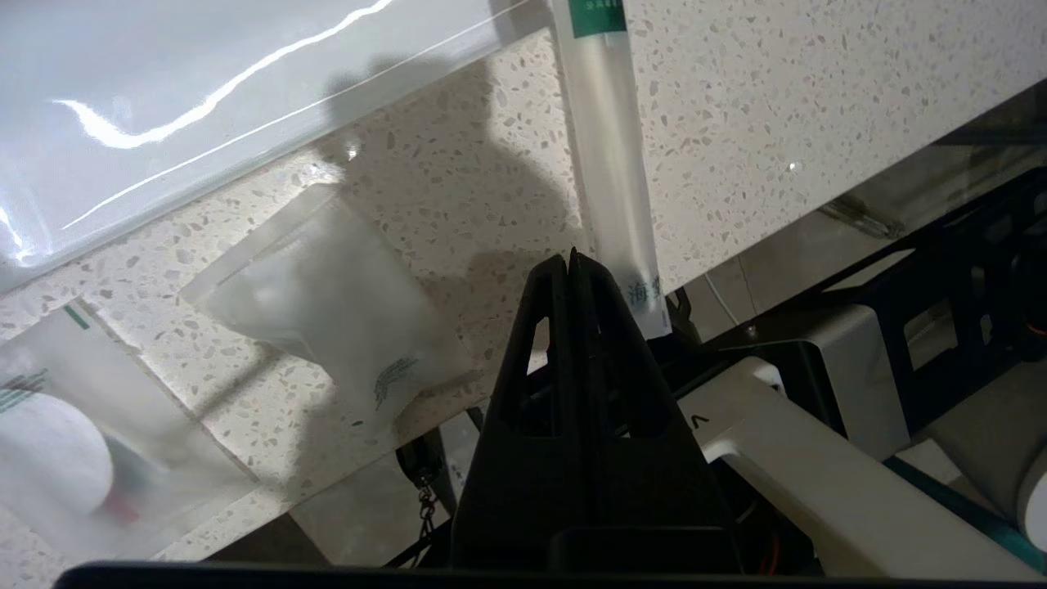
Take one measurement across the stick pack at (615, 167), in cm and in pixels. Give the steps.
True size ≈ 2.7 cm
Endpoints: (579, 173), (643, 163)
Apparent size = √((643 - 579)² + (173 - 163)²) = 65 px
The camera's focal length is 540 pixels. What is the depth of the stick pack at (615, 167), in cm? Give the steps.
Distance from the camera = focal length · true size / apparent size = 540 · 2.7 / 65 = 22.4 cm
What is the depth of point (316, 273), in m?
0.189
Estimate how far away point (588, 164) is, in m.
0.217
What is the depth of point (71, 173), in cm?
17.5
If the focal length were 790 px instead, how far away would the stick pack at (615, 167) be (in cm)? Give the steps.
Distance from the camera = focal length · true size / apparent size = 790 · 2.7 / 65 = 32.8 cm
